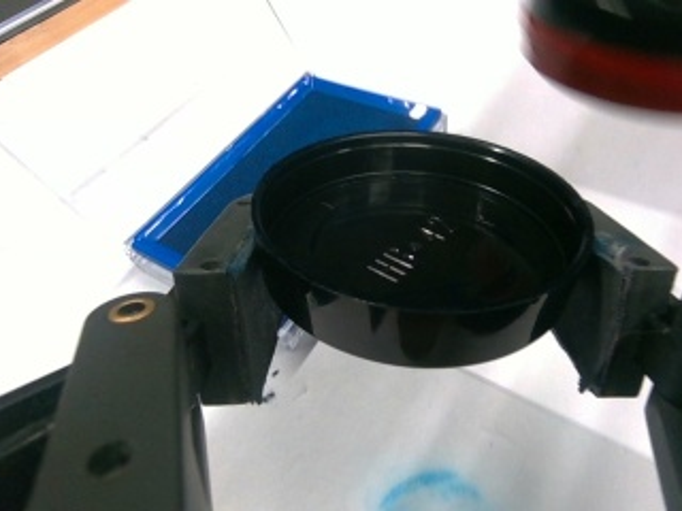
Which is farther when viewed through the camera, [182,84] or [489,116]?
[182,84]

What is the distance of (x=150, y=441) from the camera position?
51 millimetres

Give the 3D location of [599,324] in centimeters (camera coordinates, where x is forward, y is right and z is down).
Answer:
(7.8, 4.6, 1.2)

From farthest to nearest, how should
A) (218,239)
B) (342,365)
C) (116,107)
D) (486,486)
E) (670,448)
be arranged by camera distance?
(116,107) > (342,365) > (486,486) > (218,239) > (670,448)

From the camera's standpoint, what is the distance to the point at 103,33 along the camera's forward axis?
1.203 ft

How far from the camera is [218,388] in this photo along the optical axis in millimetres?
82

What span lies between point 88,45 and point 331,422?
34.2cm

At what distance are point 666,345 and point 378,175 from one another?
0.076 metres

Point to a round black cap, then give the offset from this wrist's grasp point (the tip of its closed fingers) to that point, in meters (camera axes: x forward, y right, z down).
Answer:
[418, 245], offset (0.000, 0.003, 0.002)

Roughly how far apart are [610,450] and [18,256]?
26.5cm

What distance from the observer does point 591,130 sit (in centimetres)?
22.2

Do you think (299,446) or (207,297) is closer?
(207,297)

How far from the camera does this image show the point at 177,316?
0.073 m

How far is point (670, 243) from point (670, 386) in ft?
0.461

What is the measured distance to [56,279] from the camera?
0.222 m

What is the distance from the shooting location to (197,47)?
332 mm

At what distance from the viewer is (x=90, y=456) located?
0.049 m

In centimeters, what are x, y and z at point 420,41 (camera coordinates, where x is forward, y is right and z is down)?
(29.5, 5.2, -13.8)
